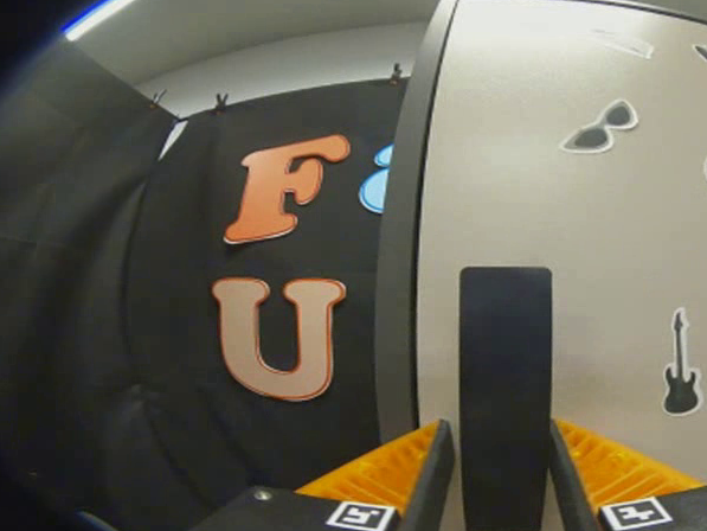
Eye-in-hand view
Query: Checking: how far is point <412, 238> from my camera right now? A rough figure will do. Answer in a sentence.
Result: That's 18 cm.
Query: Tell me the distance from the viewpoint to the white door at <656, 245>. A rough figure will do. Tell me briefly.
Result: Somewhere near 13 cm.
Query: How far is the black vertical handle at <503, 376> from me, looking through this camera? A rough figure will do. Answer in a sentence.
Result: It's 13 cm away.
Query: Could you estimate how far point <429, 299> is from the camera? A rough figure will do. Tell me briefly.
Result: 17 cm or so.
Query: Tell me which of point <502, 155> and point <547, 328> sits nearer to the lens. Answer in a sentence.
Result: Point <547, 328> is nearer.
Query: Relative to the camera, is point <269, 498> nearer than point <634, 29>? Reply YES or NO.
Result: YES
